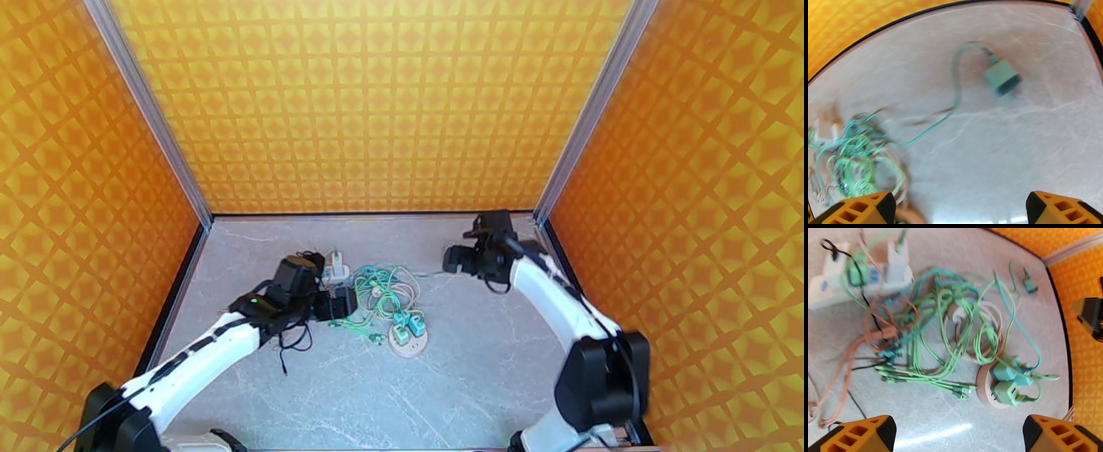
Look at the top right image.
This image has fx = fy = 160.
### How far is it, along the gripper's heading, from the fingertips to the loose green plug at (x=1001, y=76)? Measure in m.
0.168 m.

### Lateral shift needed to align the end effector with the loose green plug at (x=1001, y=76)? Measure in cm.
Right 5.8 cm.

